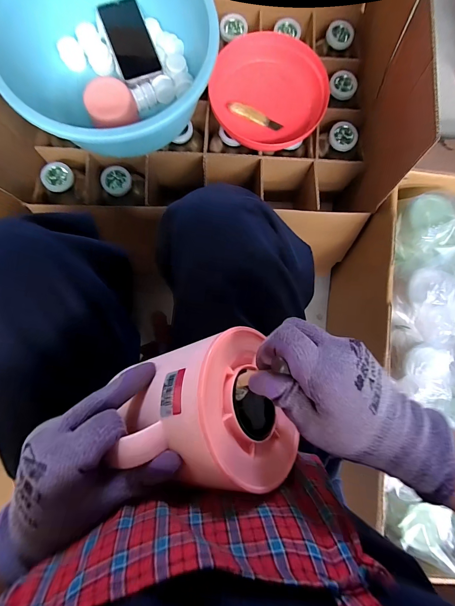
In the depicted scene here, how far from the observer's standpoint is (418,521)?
0.480m

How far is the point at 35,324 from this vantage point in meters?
0.289

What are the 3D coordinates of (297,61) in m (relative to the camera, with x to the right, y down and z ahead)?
(0.136, -0.471, 0.579)

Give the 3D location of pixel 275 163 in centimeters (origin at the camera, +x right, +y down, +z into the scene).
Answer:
(9.6, -27.9, 59.4)

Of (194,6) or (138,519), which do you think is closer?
(138,519)

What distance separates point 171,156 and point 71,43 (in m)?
0.273

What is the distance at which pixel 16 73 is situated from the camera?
486 mm

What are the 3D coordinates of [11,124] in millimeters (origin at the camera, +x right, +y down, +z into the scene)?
(-369, -305, 507)

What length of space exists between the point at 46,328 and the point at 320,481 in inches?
11.27

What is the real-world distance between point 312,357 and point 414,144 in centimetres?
39.2

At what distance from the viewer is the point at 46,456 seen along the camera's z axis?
0.634 feet

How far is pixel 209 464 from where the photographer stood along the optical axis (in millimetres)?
202

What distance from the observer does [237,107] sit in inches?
23.08

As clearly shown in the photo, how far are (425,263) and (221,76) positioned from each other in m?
0.529

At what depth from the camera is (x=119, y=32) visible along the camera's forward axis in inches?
21.30

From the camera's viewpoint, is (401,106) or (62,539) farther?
(401,106)

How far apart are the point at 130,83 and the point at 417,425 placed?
2.179 feet

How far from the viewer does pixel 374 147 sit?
0.570 meters

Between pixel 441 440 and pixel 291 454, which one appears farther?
pixel 291 454

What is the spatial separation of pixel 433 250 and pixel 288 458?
19.45 inches

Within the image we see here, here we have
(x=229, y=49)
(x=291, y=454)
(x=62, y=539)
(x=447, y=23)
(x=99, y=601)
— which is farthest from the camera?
(x=447, y=23)

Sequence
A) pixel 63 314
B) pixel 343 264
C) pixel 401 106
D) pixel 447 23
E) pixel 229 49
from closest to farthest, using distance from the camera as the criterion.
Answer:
pixel 63 314, pixel 401 106, pixel 229 49, pixel 343 264, pixel 447 23

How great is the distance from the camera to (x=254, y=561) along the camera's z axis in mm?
175
